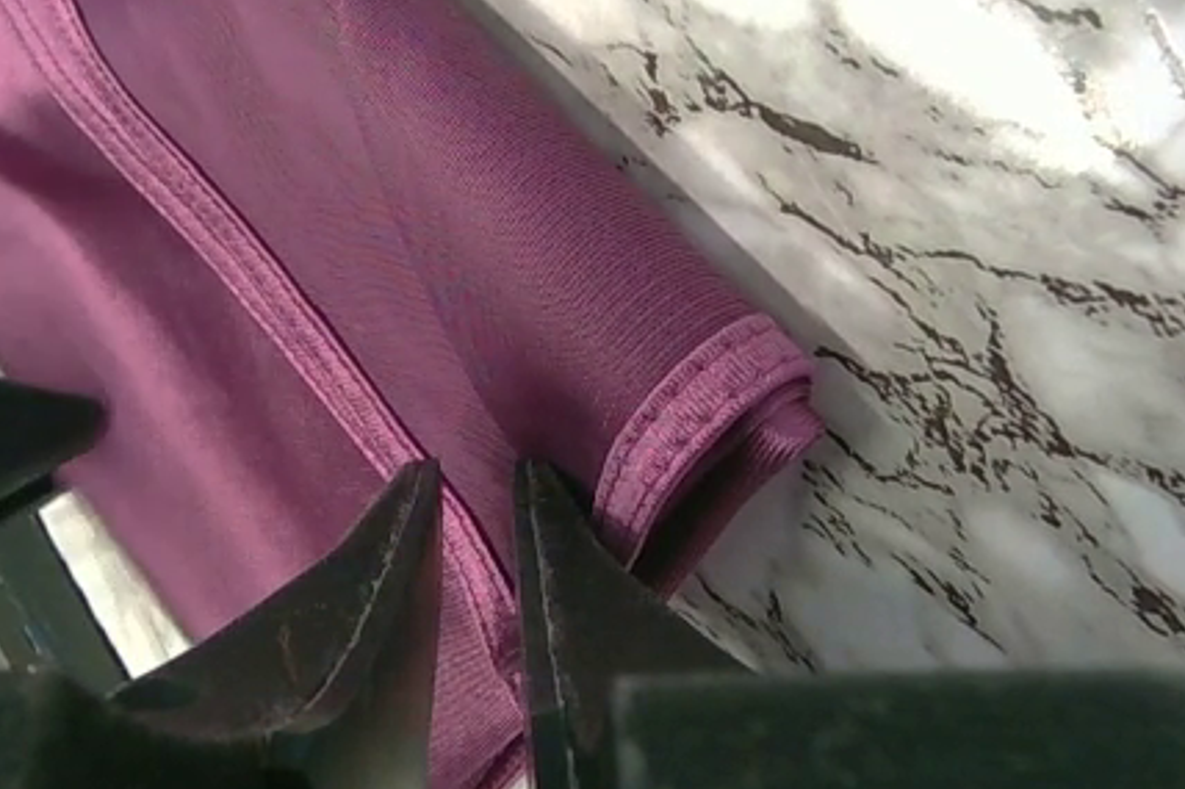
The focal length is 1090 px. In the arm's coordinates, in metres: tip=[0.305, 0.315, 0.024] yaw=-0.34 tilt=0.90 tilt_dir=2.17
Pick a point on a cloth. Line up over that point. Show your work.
Cloth: pixel (233, 186)
Spot straight below the gripper: (508, 472)
Offset right in the picture ≈ -0.065 m
Offset up in the picture ≈ 0.030 m
Picture right, in the arm's axes = (cos(yaw), sin(yaw)) = (cos(-0.34), sin(-0.34)) = (0.943, -0.333)
Picture up, in the arm's axes = (-sin(yaw), cos(yaw)) = (0.333, 0.943)
Move = offset right · picture right + offset up · picture up = -0.065 · (0.943, -0.333) + 0.030 · (0.333, 0.943) = (-0.051, 0.050) m
Target = tip + move = (0.305, 0.315) + (-0.051, 0.050) = (0.254, 0.365) m
Distance to move = √((-0.051)² + 0.050²) = 0.071 m
Lined up already (within 0.02 m)? 0.071 ≥ 0.02, so no
